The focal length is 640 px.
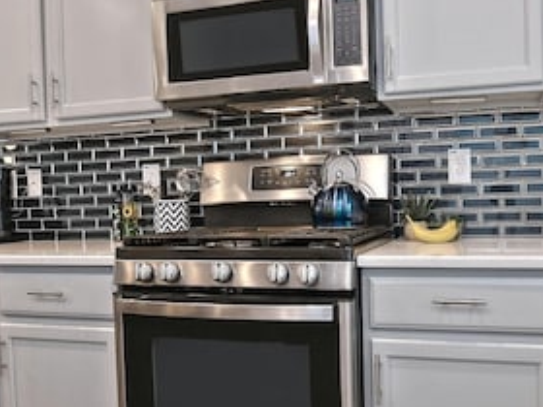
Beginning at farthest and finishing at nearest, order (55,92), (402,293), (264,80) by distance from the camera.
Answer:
(55,92) → (264,80) → (402,293)

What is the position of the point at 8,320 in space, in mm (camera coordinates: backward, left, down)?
(-2246, 882, 398)

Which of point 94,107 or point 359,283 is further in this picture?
point 94,107

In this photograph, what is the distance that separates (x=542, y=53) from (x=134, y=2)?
4.72 ft

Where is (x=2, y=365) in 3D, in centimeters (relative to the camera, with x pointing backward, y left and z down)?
(-226, 91, 55)

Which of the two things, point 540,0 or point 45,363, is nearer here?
point 540,0

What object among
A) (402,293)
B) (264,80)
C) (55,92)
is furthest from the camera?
(55,92)

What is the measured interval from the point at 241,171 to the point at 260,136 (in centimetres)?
17

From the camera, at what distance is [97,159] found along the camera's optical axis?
284cm

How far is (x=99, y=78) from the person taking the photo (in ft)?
8.14

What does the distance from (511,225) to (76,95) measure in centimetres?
168

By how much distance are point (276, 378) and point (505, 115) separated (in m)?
1.19

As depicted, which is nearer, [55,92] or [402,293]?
[402,293]

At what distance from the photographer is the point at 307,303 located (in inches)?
69.3

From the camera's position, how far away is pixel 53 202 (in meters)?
2.94

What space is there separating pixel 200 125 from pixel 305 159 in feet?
1.64

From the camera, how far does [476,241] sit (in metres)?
2.04

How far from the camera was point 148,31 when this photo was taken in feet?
7.89

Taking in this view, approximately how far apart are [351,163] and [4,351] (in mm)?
1361

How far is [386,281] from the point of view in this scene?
5.70 feet

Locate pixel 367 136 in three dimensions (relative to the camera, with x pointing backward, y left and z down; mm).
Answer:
(-2372, -361, -249)

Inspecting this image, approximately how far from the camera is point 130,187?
109 inches

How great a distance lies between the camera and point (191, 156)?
2.67 m
